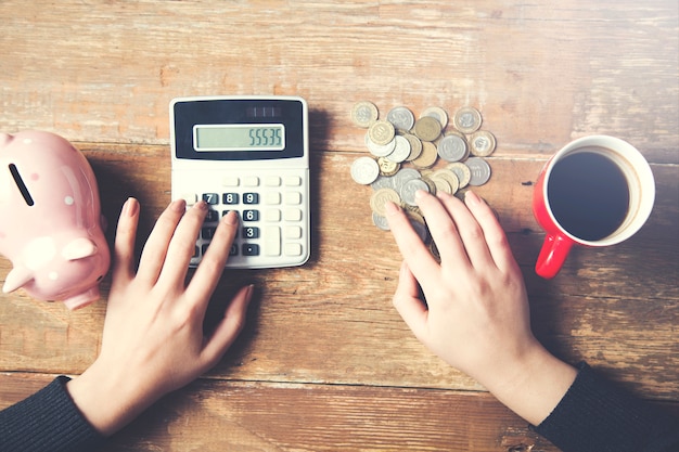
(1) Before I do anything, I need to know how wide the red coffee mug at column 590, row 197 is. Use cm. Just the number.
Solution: 8.8
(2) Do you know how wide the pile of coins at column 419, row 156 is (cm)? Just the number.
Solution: 12.7
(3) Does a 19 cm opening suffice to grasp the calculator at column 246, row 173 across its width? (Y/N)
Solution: Y
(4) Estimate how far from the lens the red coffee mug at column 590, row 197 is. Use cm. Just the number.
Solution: 57.5
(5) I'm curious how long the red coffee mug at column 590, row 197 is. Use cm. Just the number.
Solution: 12.4
